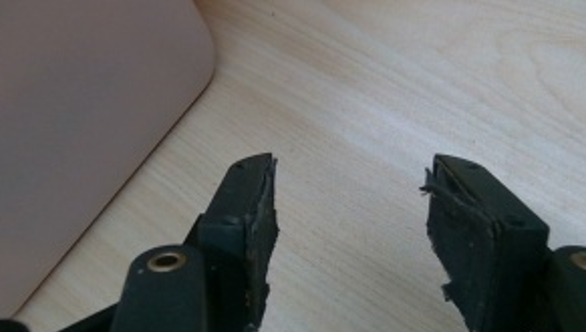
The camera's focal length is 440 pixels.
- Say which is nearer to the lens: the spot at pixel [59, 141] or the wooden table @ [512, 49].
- the spot at pixel [59, 141]
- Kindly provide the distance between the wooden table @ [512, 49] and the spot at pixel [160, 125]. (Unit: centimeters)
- 13.9 centimeters
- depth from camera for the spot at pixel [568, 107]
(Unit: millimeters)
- 151 millimeters
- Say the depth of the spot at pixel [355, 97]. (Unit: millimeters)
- 170 millimeters
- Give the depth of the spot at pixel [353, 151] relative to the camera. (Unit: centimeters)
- 16.2 centimeters
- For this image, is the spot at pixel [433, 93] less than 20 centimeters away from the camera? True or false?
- true
